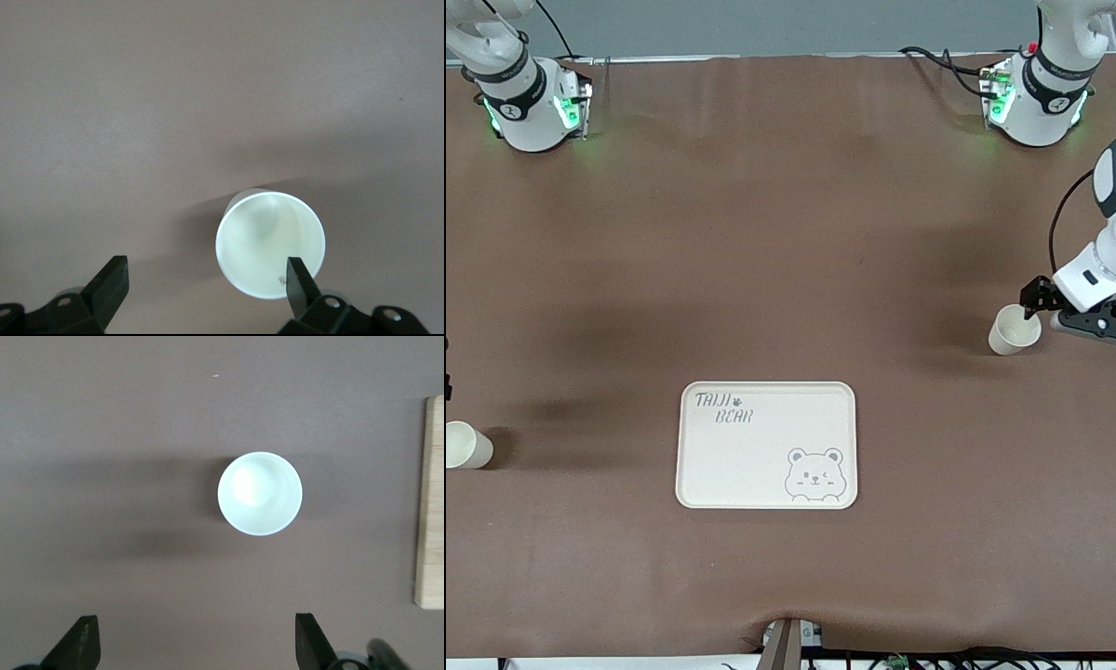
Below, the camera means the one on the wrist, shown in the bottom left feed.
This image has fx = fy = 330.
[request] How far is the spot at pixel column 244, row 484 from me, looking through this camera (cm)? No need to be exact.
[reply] 38cm
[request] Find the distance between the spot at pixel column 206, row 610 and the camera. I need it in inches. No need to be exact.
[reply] 16in
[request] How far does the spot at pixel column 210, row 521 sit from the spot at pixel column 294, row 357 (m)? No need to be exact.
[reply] 0.20m
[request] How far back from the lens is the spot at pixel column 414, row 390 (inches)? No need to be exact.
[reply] 14in
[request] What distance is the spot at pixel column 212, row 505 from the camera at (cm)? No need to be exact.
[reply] 39cm
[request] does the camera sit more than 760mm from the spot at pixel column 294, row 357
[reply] No
